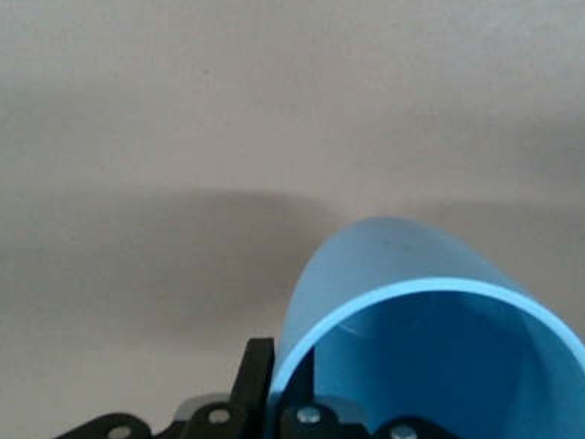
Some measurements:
Estimate depth: point <537, 321>. 0.147 meters.
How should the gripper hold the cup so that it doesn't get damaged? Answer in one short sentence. Grip its wall gently so it isn't squashed or bent.
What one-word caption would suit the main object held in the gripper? Cup
Is point <232, 423> out past 0.07 meters from the camera? Yes.
In terms of distance from the camera, does the blue cup seen at <457, 386> exceed point <3, 321>? No.
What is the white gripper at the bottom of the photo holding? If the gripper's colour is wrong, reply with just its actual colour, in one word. Black
Looking at this photo, what's the depth of point <497, 46>? 0.254 meters.
